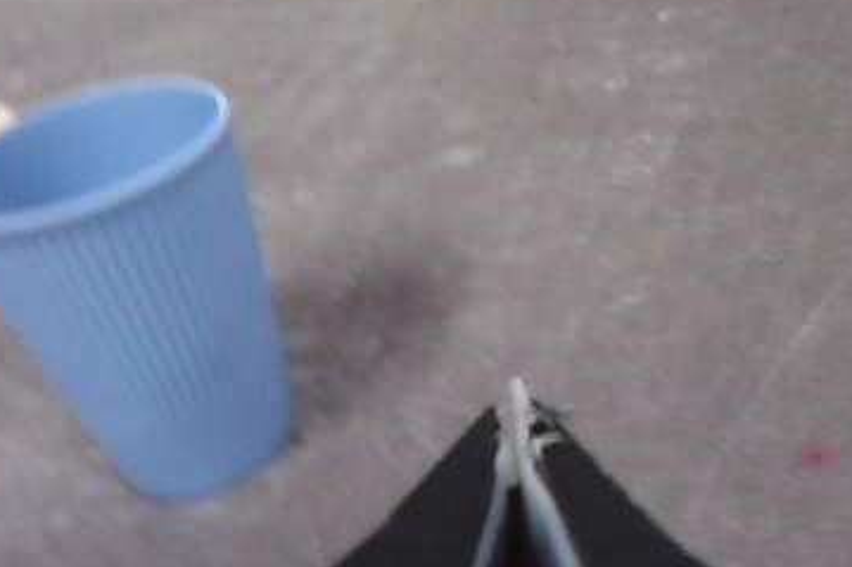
Does the cup seen at (100, 219) lie left or right of the jaws? Return JSON. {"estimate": "left"}
find the forward offset of the cup seen at (100, 219) from the fingertips along the approach axis
Answer in centimetres. No need to be exact. Return JSON. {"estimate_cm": 13}
